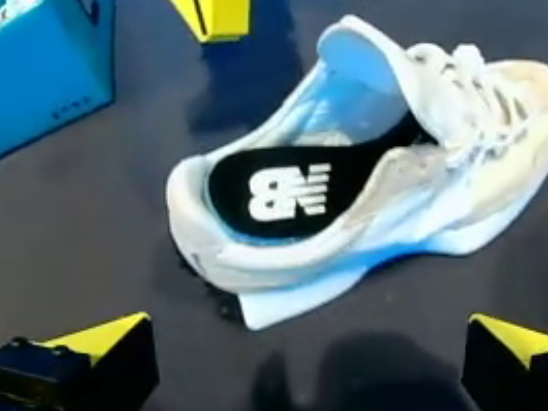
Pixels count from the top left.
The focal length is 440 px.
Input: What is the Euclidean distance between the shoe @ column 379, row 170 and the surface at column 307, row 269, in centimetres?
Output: 6.7 centimetres.
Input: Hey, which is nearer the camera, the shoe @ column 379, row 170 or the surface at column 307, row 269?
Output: The shoe @ column 379, row 170.
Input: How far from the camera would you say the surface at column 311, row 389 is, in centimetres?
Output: 26.2 centimetres.
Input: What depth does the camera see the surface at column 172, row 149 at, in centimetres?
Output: 37.8 centimetres.
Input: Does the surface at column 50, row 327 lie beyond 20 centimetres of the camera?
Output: Yep.
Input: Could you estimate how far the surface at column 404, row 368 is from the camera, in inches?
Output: 10.0 inches.
